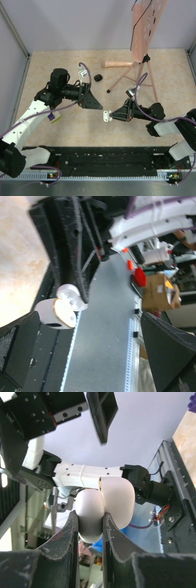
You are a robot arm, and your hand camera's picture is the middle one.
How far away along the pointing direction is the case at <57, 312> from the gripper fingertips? 0.9 in.
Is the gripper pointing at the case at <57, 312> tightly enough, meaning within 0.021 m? No.
